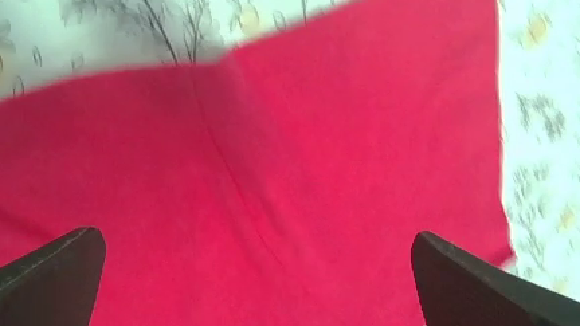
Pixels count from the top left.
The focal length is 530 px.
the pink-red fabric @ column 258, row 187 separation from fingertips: 0.078 m
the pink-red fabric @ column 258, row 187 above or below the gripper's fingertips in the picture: above
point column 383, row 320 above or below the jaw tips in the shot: below
